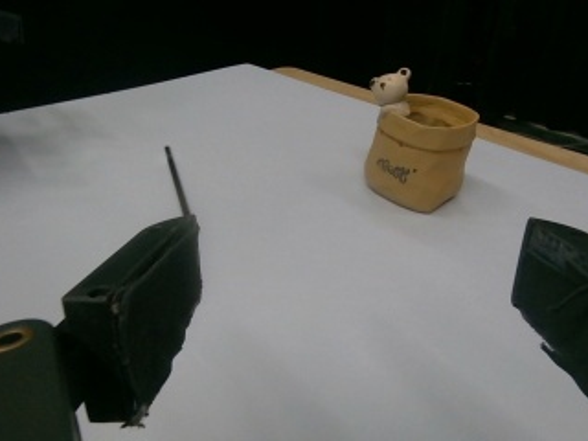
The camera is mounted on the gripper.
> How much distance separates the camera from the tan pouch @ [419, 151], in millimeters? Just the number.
301
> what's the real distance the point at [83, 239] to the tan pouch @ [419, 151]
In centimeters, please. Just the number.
26.5
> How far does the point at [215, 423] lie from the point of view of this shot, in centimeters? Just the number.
19.2
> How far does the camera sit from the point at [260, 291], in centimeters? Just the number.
26.3
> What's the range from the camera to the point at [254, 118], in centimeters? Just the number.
50.6
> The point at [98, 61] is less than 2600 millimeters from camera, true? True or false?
True
